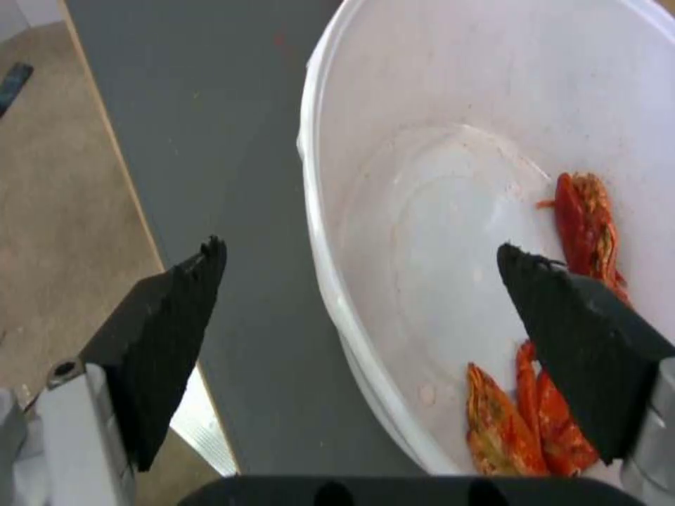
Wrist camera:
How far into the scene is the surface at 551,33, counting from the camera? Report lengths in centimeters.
21 centimeters
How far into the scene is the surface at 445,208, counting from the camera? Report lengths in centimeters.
24 centimeters
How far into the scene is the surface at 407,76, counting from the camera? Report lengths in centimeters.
21 centimeters
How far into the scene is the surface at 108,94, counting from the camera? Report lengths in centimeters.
23 centimeters
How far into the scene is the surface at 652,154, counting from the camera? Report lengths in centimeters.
20 centimeters
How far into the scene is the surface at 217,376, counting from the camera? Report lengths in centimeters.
18 centimeters
